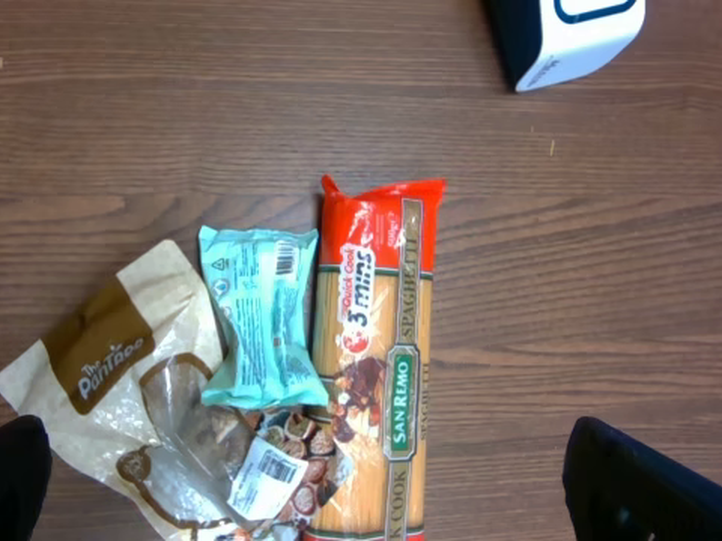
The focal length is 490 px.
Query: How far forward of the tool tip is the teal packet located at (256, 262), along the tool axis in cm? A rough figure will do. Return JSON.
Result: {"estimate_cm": 23}
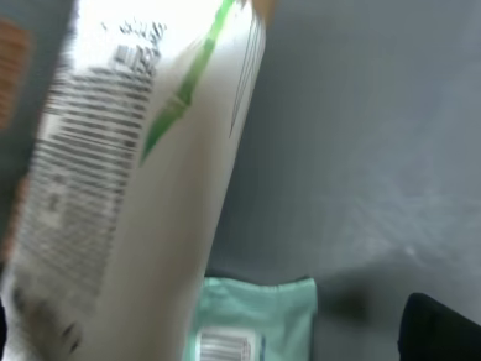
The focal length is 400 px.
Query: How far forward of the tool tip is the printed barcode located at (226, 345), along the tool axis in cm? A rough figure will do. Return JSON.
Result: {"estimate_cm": 1}
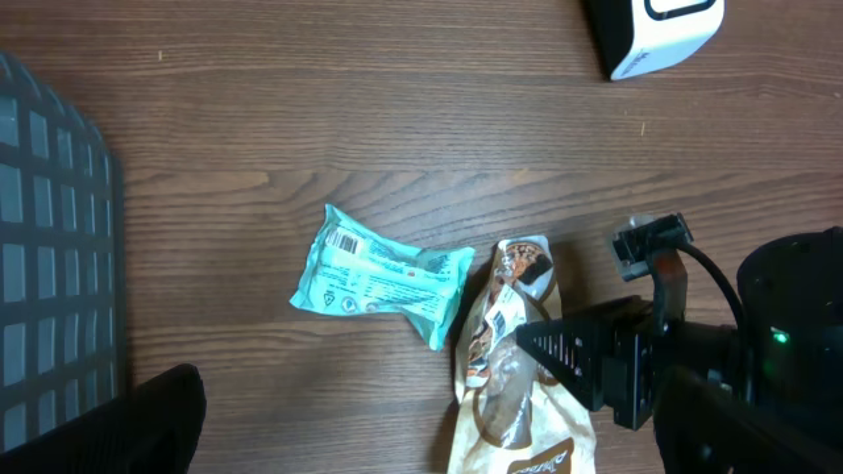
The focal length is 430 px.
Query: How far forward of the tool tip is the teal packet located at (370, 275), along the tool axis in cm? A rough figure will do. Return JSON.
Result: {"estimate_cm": 21}
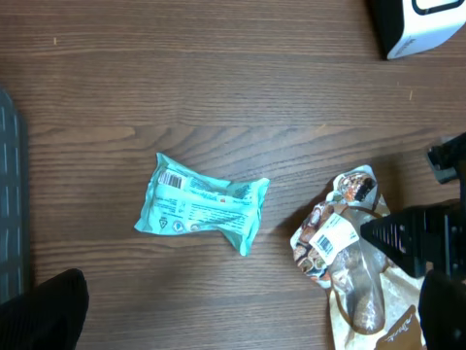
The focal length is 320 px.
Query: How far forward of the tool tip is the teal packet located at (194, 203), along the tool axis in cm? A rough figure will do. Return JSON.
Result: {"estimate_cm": 21}
